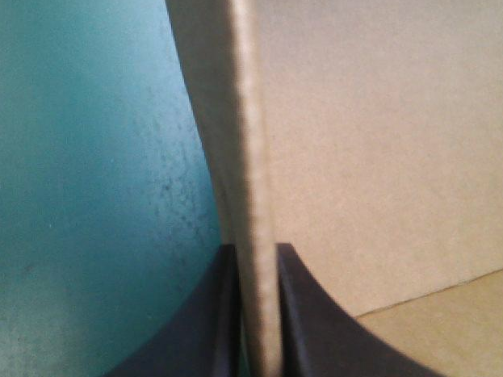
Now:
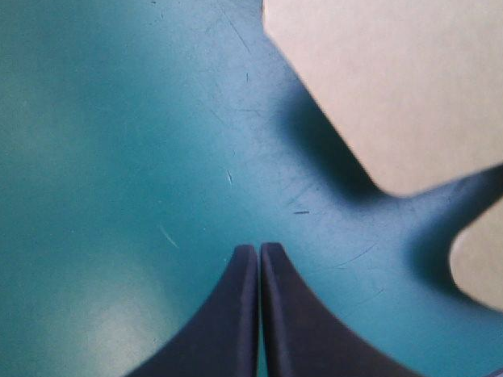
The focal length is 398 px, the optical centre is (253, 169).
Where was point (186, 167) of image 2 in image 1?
out of view
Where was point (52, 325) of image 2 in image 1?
out of view
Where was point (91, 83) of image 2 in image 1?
out of view
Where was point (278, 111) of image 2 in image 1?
out of view
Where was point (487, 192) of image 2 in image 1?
out of view
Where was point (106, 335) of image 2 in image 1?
out of view
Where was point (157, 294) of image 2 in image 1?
out of view
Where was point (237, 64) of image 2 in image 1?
out of view
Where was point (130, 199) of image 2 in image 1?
out of view
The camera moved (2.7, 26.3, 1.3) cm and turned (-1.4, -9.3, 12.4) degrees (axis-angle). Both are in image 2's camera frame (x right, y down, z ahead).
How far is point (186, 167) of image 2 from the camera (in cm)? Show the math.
Match in image 1: out of view, so can't triangulate
Depth by eye ≈ 26.0 cm
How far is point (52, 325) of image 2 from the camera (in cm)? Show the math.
Match in image 1: out of view, so can't triangulate
Depth by eye ≈ 24.5 cm
